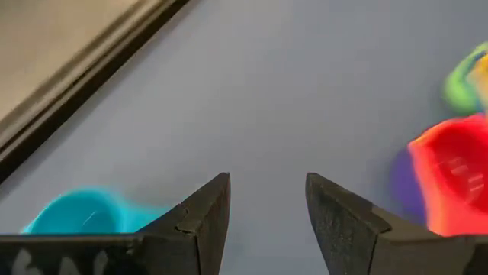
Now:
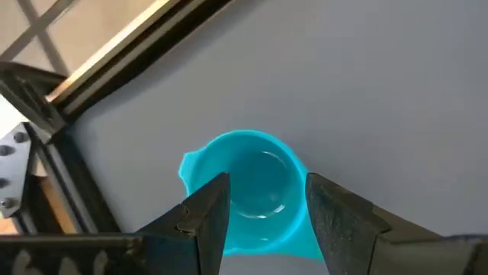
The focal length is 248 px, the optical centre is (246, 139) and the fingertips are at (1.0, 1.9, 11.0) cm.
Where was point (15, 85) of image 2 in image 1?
out of view
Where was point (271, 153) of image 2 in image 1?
[104, 213]
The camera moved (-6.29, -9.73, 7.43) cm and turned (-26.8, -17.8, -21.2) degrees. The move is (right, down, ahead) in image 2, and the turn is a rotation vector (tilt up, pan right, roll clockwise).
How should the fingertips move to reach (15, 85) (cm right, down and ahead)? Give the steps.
In image 1: out of view, so can't triangulate
Estimated depth ≈ 19.8 cm
Right of the camera ≈ -18.7 cm
Down from the camera ≈ -4.4 cm
Offset = (right, down, depth) - fingertips = (-18.7, -4.4, 19.8) - (1.0, 1.9, 11.0) = (-19.7, -6.3, 8.8) cm
Between the fingers? no
